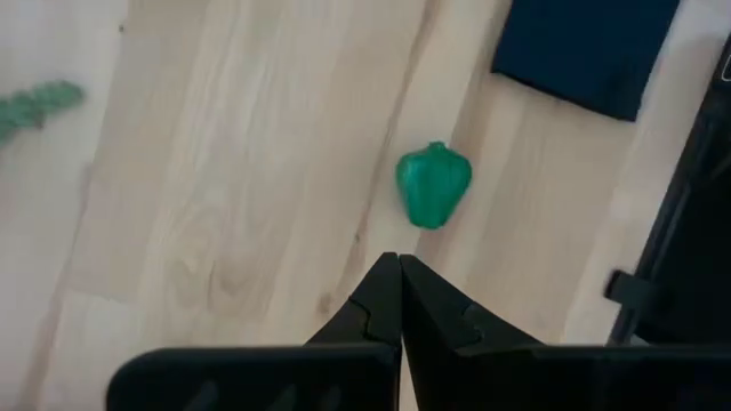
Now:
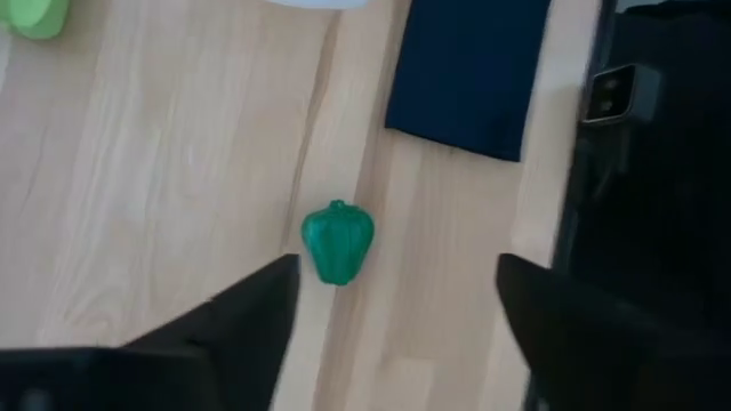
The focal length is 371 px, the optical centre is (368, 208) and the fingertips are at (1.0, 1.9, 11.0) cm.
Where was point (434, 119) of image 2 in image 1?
[546, 66]
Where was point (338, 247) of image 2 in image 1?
[436, 189]
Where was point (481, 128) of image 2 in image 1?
[597, 80]
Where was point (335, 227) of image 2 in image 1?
[435, 168]
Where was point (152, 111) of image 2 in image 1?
[260, 39]
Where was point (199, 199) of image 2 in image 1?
[295, 129]
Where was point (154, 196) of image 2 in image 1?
[255, 124]
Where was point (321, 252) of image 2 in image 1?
[417, 193]
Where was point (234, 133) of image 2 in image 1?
[336, 66]
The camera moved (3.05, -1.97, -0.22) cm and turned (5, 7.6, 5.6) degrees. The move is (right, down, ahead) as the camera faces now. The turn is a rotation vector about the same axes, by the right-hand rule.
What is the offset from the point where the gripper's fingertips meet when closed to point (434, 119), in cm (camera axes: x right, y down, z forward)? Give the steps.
In image 1: (546, 66)
Lens distortion: small
Without the rotation = (546, 66) rotated by (-5, -7.6, -5.6) degrees = (473, 95)
Shift in x = 473 - 434 = 39 px
Pixels from centre = 473 - 368 = 105 px
Depth = (focal length * move right - pixels from centre * move ahead) / shift = (371 * 3.05 - 105 * (-0.22)) / 39 = (1131.55 - (-23.1)) / 39 = 1154.65 / 39 = 29.6 cm
Right of the camera = (x - centre x) * depth / focal length = (434 - 368) * 29.6 / 371 = 5.3 cm
Down from the camera = (y - centre y) * depth / focal length = (119 - 208) * 29.6 / 371 = -7.1 cm
Offset = (right, down, depth) - fingertips = (5.3, -7.1, 29.6) - (1.0, 1.9, 11.0) = (4.3, -9.0, 18.6) cm
Between the fingers? no
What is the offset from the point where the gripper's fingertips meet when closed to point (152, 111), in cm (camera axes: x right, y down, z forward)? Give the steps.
In image 1: (260, 39)
Lens distortion: small
Without the rotation = (260, 39) rotated by (-5, -7.6, -5.6) degrees = (194, 83)
Shift in x = 194 - 152 = 42 px
Pixels from centre = 194 - 368 = -174 px
Depth = (focal length * move right - pixels from centre * move ahead) / shift = (371 * 3.05 - (-174) * (-0.22)) / 42 = (1131.55 - 38.28) / 42 = 1093.27 / 42 = 26.0 cm
Right of the camera ~ -15.3 cm
Down from the camera ~ -6.9 cm
Offset = (right, down, depth) - fingertips = (-15.3, -6.9, 26.0) - (1.0, 1.9, 11.0) = (-16.3, -8.8, 15.0) cm
Between the fingers? no
